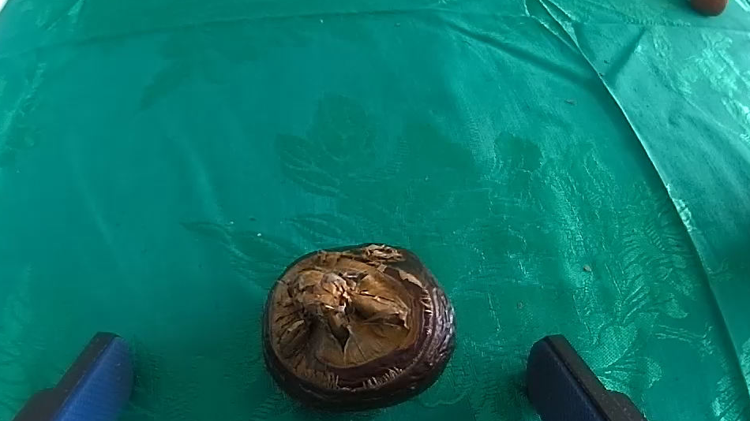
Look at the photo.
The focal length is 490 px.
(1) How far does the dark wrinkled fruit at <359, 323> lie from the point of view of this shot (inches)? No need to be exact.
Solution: 4
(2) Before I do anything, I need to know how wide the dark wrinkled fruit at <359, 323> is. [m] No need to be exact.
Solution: 0.04
